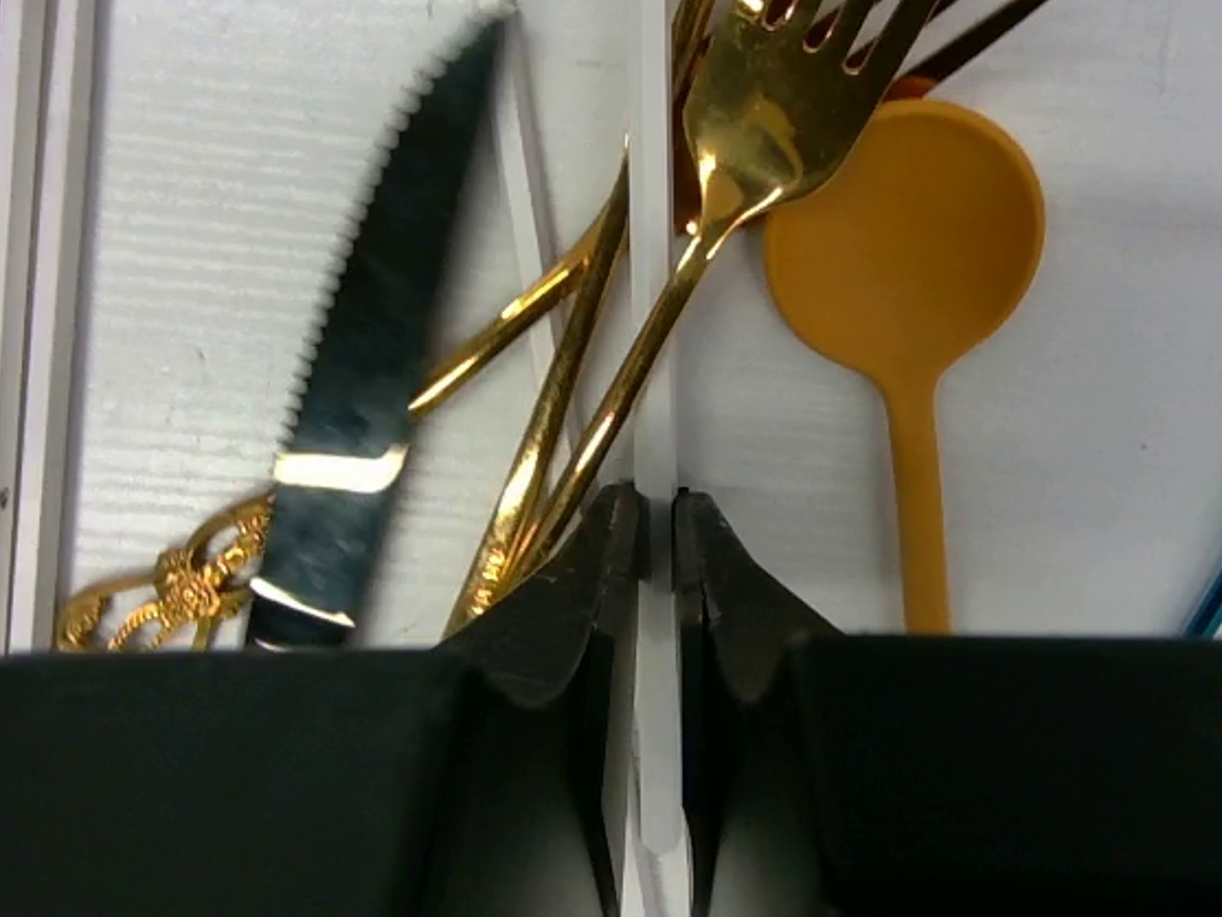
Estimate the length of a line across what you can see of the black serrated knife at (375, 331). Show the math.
Actual size ≈ 1.7 cm
Opposite edges: (322, 316), (426, 346)
Size in pixels = √((426 − 322)² + (346 − 316)²) = 108 px
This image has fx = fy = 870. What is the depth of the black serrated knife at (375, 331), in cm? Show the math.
Depth = focal length × actual size / size in pixels = 870 × 1.7 / 108 = 13.7 cm
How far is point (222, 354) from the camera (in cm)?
13.9
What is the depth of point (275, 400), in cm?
14.2
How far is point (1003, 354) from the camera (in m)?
0.144
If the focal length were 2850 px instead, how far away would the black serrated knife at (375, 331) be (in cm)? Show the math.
Depth = focal length × actual size / size in pixels = 2850 × 1.7 / 108 = 44.9 cm
